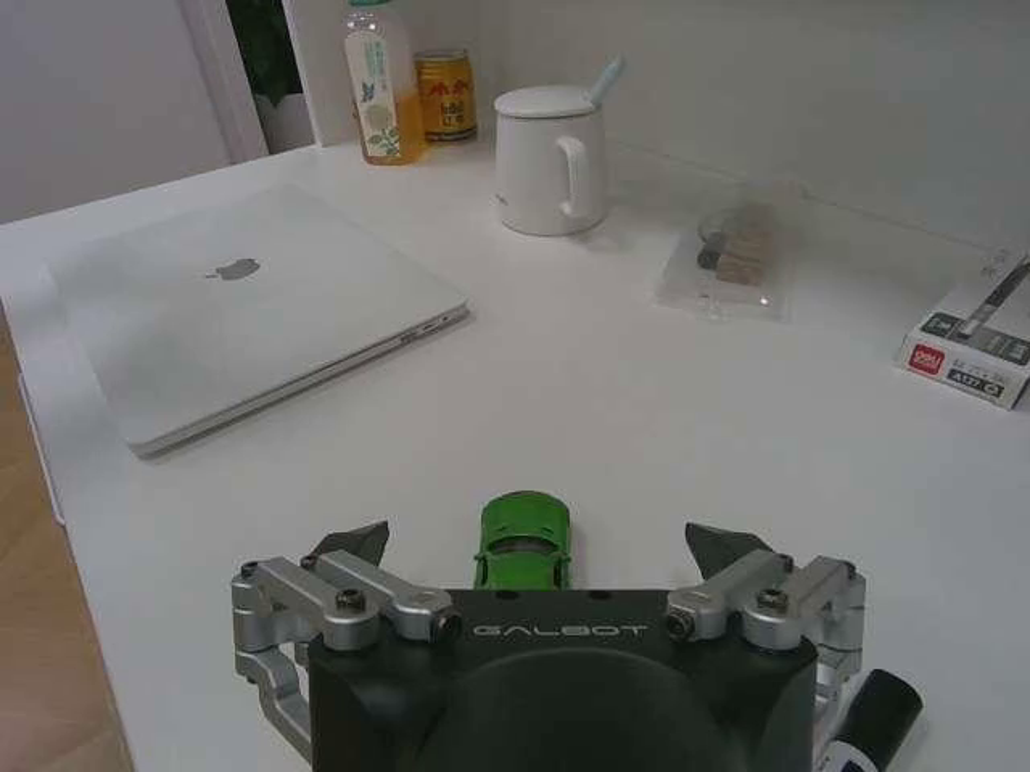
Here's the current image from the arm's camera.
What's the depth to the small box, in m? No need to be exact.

0.31 m

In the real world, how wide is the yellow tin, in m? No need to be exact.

0.06 m

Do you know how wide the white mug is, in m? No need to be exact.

0.08 m

